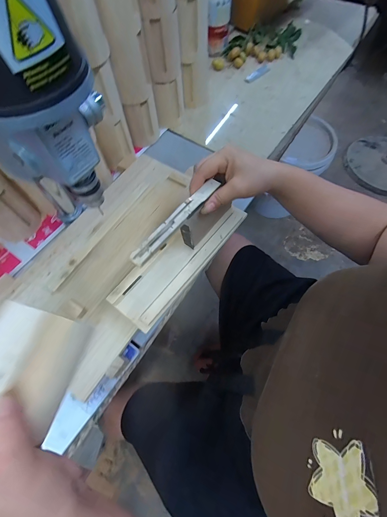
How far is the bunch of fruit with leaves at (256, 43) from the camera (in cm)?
65.8
